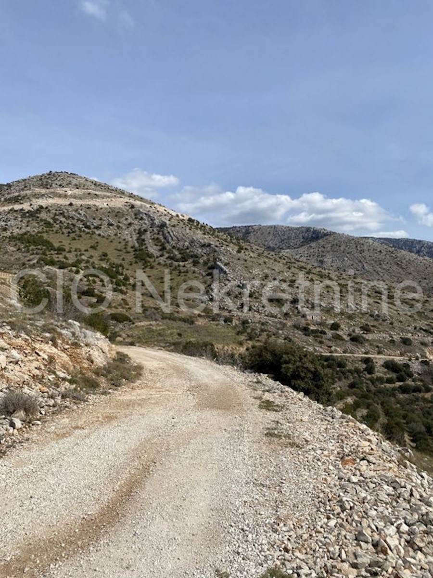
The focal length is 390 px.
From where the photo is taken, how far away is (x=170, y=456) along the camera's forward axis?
32.0ft

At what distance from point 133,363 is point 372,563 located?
53.2 ft

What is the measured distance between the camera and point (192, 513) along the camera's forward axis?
285 inches

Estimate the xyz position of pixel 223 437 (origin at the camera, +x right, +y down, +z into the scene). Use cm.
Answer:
(20, 433, 1153)

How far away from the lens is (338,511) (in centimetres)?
750

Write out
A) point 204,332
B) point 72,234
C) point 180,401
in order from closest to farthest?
point 180,401
point 204,332
point 72,234

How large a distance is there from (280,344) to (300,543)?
19.6 meters

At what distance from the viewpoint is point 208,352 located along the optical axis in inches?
1068

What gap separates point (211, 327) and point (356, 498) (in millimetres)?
30207

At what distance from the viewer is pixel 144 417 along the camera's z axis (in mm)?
12664

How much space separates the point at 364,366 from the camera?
117 ft

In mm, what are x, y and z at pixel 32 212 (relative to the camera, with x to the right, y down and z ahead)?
(-34600, -14375, 74312)

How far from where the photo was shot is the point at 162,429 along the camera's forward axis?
11664 mm

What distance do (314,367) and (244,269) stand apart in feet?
134

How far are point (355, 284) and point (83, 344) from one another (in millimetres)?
59273

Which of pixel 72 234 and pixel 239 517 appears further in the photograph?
pixel 72 234

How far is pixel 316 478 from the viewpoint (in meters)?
8.98

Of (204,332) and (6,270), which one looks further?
(6,270)

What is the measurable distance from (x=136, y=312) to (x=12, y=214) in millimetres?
46578

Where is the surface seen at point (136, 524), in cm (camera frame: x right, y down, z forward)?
(-137, 403, 675)

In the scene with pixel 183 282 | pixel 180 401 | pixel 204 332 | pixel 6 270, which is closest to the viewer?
pixel 180 401

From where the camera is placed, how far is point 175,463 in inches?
368
